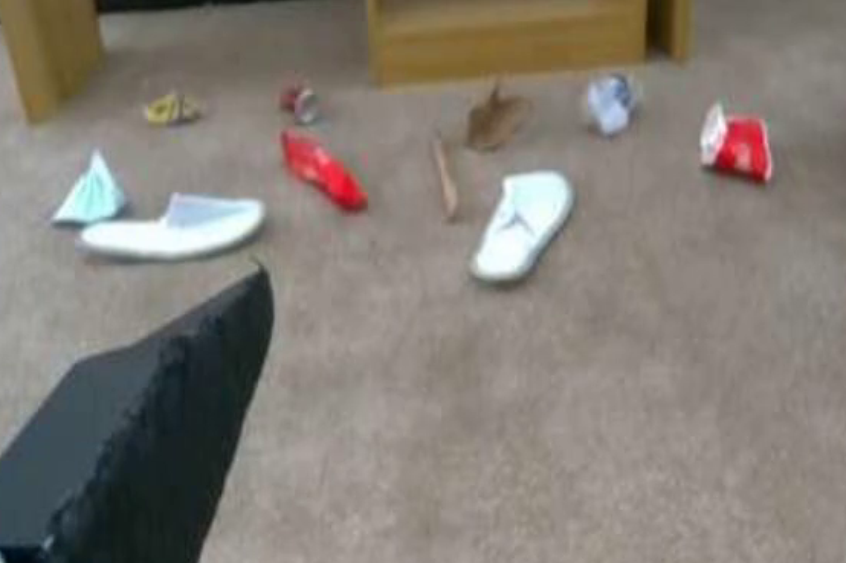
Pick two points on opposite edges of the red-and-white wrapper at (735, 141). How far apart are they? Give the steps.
True size ~ 11.2 cm
Edges: (702, 133), (770, 151)
Size in pixels = sqrt((770 - 702)**2 + (151 - 133)**2) = 70 px
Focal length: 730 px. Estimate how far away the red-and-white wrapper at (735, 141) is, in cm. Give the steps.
Distance = focal length * true size / size in pixels = 730 * 11.2 / 70 = 116.8 cm
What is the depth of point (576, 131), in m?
1.34
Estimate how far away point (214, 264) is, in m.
1.05
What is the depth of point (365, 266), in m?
1.04
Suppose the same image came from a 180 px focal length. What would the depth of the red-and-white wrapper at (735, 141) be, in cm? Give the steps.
Distance = focal length * true size / size in pixels = 180 * 11.2 / 70 = 28.8 cm
